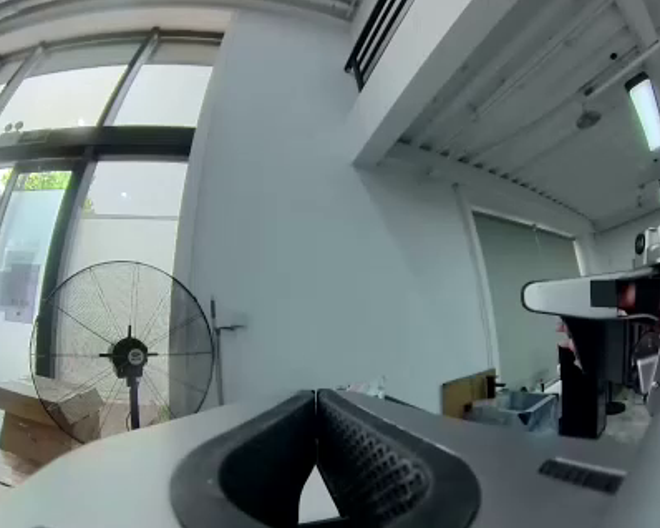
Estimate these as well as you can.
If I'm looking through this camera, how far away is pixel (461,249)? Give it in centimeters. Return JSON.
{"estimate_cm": 224}

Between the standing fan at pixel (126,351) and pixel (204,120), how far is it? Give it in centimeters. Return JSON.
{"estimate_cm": 173}

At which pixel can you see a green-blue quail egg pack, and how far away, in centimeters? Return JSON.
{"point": null, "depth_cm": null}

